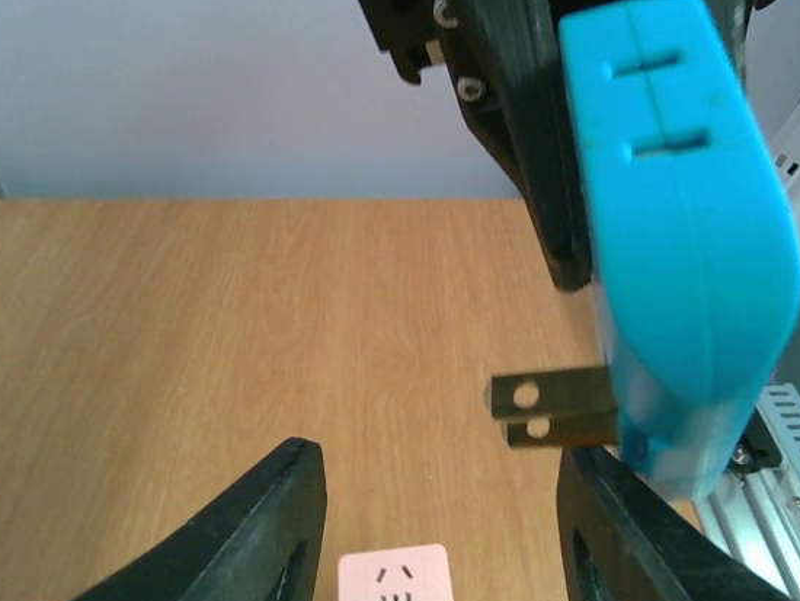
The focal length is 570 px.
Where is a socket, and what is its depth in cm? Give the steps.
Location: (400, 585)
Opposite edges: (339, 583), (451, 583)
Size in the image = 451 - 339 = 112 px
Actual size: about 5.8 cm
Distance from the camera = focal length * actual size / size in the image = 570 * 5.8 / 112 = 29.5 cm
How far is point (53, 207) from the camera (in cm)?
64.4
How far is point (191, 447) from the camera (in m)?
0.44
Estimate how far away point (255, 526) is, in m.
0.07
